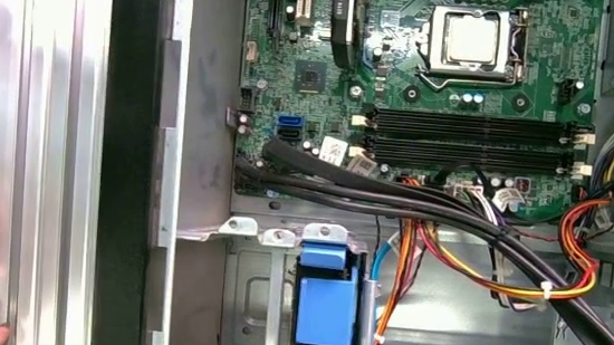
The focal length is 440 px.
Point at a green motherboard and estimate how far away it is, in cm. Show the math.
Location: (293, 78)
Endpoints: (244, 56), (595, 77)
Size in the image = sqrt((595 - 244)**2 + (77 - 56)**2) = 352 px
True size ~ 24.4 cm
Depth = focal length * true size / size in the image = 440 * 24.4 / 352 = 30.5 cm
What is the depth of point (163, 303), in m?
0.17
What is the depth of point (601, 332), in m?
0.21
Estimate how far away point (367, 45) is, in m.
0.31
